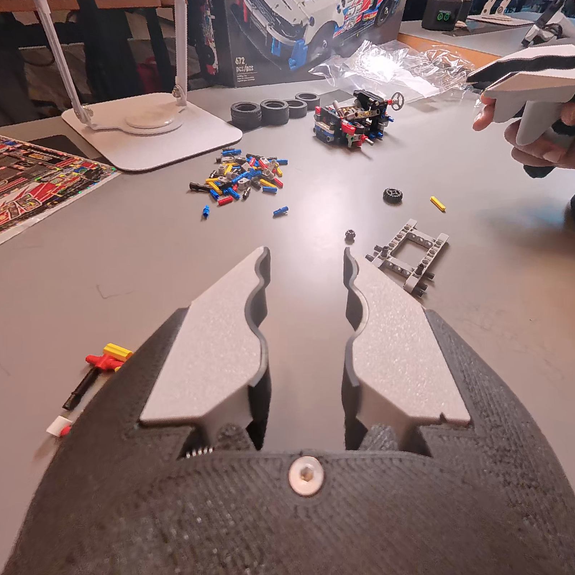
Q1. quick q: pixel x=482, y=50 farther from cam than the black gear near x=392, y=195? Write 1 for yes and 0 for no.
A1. 1

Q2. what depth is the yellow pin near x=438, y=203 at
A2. Approximately 30.2 cm.

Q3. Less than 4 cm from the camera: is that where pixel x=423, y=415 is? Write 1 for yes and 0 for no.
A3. 0

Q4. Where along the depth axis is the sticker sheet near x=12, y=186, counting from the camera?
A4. Maybe 31.2 cm.

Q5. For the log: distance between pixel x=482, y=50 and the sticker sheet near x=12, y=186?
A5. 80.9 cm or so.

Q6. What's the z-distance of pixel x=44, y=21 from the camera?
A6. 28.9 cm.

